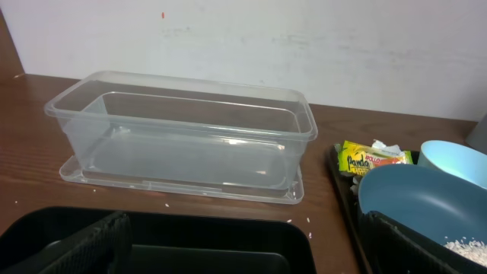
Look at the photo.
wrist view, how much up or down to line the jaws with the black tray at (181,243)?
=> 0.14 m down.
How far from the tips of my gripper is the snack wrapper?
=> 0.30 m.
To center the gripper on the black tray at (181,243), go left or right?
=> Left.
